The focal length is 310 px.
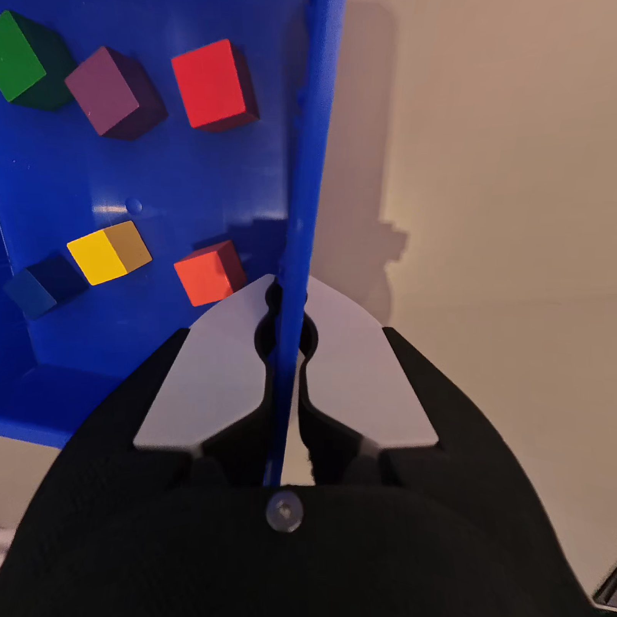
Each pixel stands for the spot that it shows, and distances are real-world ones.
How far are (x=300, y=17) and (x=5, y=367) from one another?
0.261 m

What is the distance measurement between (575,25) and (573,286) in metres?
0.116

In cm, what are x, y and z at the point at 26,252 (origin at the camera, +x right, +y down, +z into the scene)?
(-17.5, -3.5, 17.7)

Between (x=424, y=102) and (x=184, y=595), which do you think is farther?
(x=424, y=102)

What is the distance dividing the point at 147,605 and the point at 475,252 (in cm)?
18.0

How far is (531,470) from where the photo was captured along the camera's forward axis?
229 mm

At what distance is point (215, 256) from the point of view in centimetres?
14.3

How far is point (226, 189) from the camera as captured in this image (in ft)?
0.508

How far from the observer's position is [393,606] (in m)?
0.043

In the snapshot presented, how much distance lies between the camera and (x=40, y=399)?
192 mm

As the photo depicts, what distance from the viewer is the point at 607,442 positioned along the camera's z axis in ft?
0.698

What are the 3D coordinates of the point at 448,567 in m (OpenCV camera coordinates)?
(0.020, 0.037, 0.047)

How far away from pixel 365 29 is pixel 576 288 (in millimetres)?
164

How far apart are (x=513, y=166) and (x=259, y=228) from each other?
12.5 cm

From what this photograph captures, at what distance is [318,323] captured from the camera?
99 mm

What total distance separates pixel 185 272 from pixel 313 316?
7.8 cm

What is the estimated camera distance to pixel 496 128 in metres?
0.143

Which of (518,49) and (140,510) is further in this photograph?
(518,49)

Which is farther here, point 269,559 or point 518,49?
point 518,49

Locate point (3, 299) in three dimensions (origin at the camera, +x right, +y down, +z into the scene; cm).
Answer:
(-19.3, -0.6, 18.0)

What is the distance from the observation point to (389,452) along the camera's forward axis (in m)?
0.066
